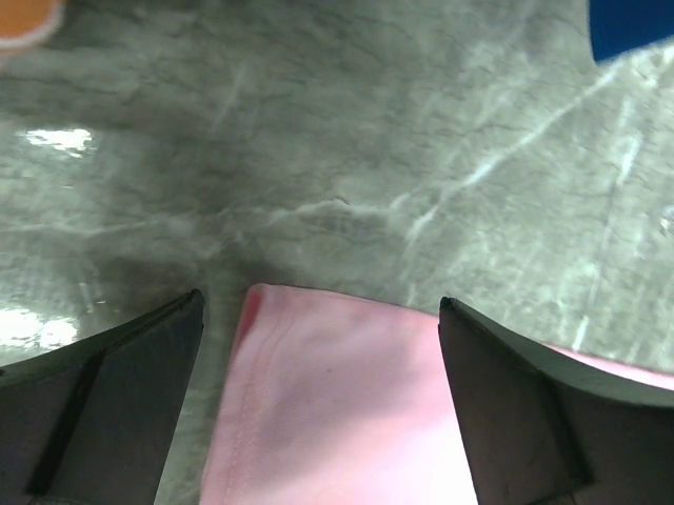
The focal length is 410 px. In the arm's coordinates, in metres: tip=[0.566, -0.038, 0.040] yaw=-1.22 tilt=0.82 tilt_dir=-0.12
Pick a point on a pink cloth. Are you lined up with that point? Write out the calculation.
Pink cloth: pixel (338, 416)
Spot straight below the gripper: (299, 290)
Gap right in the image ≈ 0.019 m
Gap up in the image ≈ -0.062 m
Image right, in the arm's axes = (cos(yaw), sin(yaw)) = (cos(-1.22), sin(-1.22)) = (0.344, -0.939)
Image up, in the arm's axes = (-sin(yaw), cos(yaw)) = (0.939, 0.344)
Move = gap right × image right + gap up × image up = 0.019 × (0.344, -0.939) + (-0.062) × (0.939, 0.344) = (-0.052, -0.039) m
Goal = tip + move = (0.566, -0.038) + (-0.052, -0.039) = (0.514, -0.077) m
Length of the move = √((-0.052)² + (-0.039)²) = 0.065 m
Lined up (within 0.02 m)? 0.065 ≥ 0.02, so no
